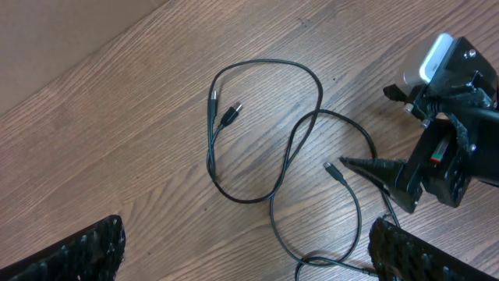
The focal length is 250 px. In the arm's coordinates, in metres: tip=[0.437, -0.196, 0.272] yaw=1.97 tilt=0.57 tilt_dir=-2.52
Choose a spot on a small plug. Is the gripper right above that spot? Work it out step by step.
Small plug: at (231, 114)
Where the gripper would land: (275, 182)
Offset right in the image ≈ -0.066 m
Offset up in the image ≈ 0.099 m
Image right, in the arm's axes = (cos(yaw), sin(yaw)) = (cos(1.97), sin(1.97)) = (-0.389, 0.921)
Image up, in the arm's axes = (-sin(yaw), cos(yaw)) = (-0.921, -0.389)
Move = offset right × image right + offset up × image up = -0.066 × (-0.389, 0.921) + 0.099 × (-0.921, -0.389) = (-0.066, -0.099) m
Goal = tip + move = (0.437, -0.196) + (-0.066, -0.099) = (0.371, -0.295) m
Length of the move = √((-0.066)² + (-0.099)²) = 0.119 m
Lined up (within 0.02 m)? 0.119 ≥ 0.02, so no
